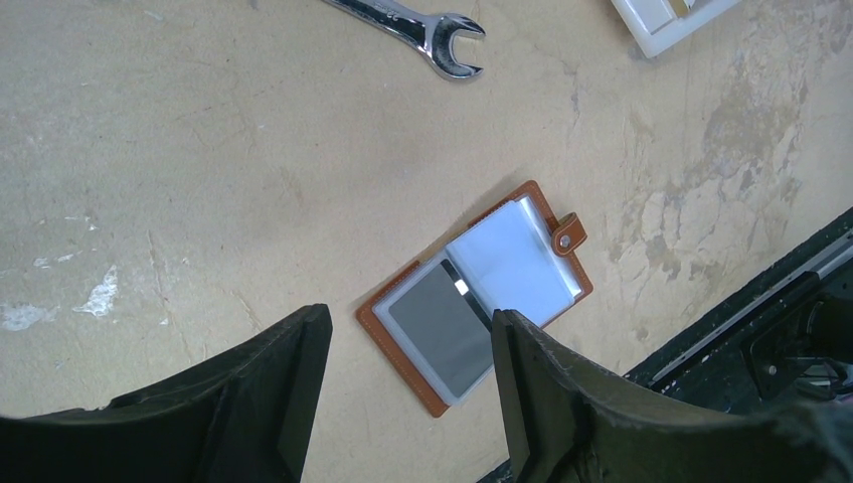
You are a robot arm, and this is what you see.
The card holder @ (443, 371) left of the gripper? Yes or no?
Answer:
no
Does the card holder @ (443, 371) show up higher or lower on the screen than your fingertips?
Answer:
lower
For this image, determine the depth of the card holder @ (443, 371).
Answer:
approx. 11.9 inches
